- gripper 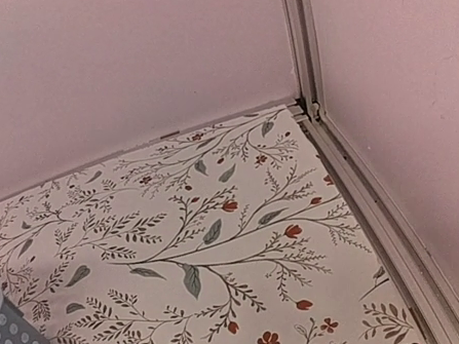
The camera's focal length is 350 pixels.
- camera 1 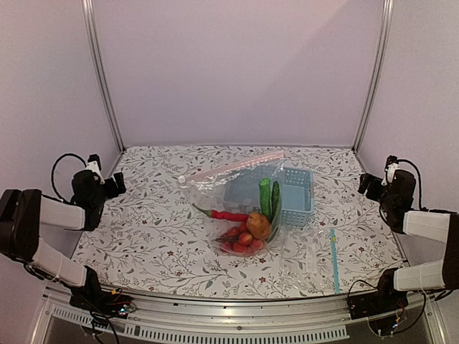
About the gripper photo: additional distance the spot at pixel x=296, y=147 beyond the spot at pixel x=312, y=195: 6.4 centimeters.
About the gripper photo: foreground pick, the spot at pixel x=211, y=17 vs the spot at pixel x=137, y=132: The spot at pixel x=211, y=17.
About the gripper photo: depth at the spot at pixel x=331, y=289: 25.2 centimeters.
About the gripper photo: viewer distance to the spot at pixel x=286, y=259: 28.6 centimeters.
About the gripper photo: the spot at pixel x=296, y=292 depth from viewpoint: 25.8 centimeters.
